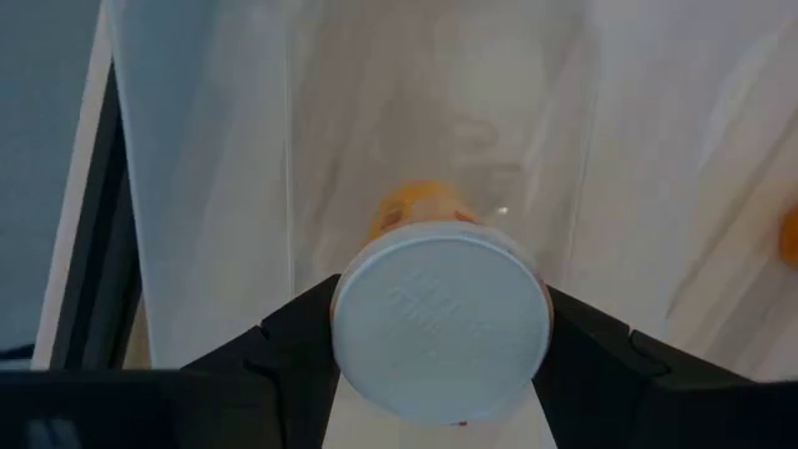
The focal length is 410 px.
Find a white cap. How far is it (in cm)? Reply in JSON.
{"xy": [442, 309], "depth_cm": 7.9}
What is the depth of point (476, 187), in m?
0.16
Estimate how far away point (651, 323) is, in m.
0.18
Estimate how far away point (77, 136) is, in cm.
15.7
